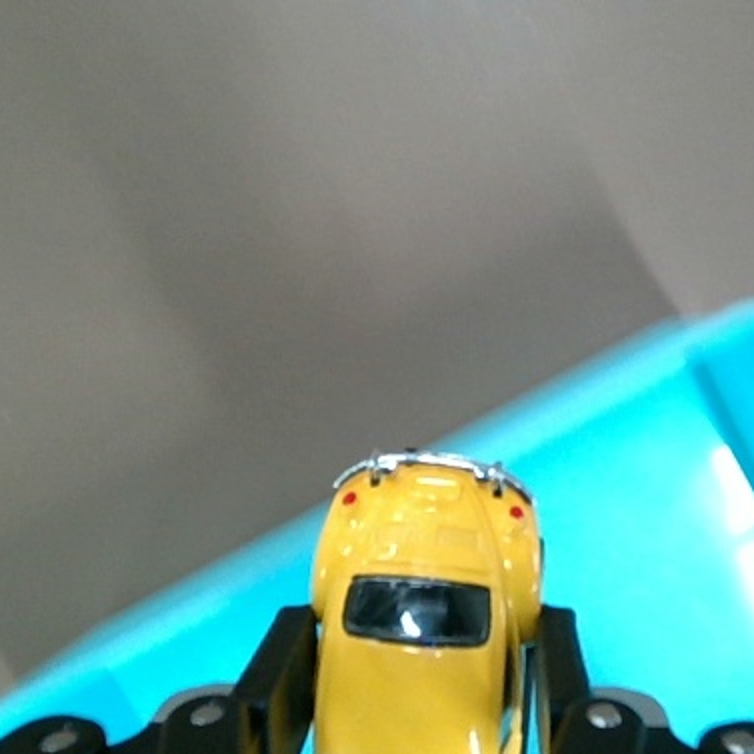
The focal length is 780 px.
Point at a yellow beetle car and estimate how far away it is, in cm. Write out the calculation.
Position in the image: (429, 553)
Edges: (318, 648), (524, 654)
Apparent size = √((524 − 318)² + (654 − 648)²) = 206 px
Actual size ≈ 3.8 cm
Distance = focal length × actual size ÷ apparent size = 780 × 3.8 ÷ 206 = 14.4 cm
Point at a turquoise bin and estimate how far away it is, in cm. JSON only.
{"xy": [731, 559], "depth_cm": 33.9}
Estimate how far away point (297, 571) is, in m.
0.338
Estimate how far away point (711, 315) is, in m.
0.327
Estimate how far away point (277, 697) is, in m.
0.127
